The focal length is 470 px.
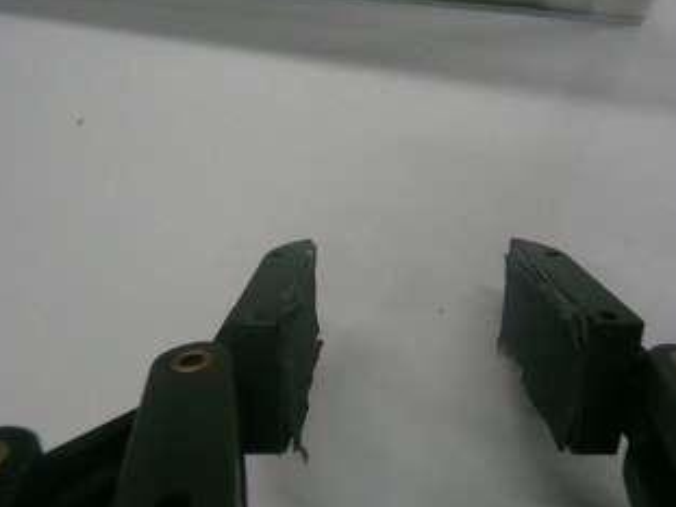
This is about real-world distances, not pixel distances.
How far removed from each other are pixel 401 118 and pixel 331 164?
28mm

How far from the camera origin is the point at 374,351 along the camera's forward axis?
11.7 centimetres

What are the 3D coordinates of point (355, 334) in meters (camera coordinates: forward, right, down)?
(0.121, 0.005, 0.020)

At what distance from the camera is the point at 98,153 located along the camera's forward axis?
7.47 inches

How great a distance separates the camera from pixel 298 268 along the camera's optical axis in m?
0.088

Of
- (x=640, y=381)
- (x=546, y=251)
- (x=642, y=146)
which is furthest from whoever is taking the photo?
(x=642, y=146)

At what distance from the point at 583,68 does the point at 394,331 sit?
0.352 ft

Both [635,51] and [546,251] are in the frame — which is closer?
[546,251]

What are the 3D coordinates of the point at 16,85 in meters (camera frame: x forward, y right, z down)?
(0.236, -0.154, -0.080)

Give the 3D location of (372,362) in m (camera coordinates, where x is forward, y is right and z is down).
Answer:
(0.115, 0.009, 0.027)

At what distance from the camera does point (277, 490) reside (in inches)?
4.17

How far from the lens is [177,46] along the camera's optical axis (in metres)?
0.218

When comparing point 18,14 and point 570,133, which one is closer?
point 570,133

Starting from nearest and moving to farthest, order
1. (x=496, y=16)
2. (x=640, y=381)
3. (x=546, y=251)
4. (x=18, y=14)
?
1. (x=640, y=381)
2. (x=546, y=251)
3. (x=496, y=16)
4. (x=18, y=14)

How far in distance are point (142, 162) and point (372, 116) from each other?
0.087 m

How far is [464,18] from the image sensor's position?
0.578 feet

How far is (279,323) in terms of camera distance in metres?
0.071

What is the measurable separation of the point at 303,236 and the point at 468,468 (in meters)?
0.077

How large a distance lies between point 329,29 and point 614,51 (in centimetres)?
10.8

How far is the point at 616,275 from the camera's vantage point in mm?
110

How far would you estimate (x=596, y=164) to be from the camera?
12.7cm

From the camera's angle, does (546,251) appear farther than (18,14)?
No

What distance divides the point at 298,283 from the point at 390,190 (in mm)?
66
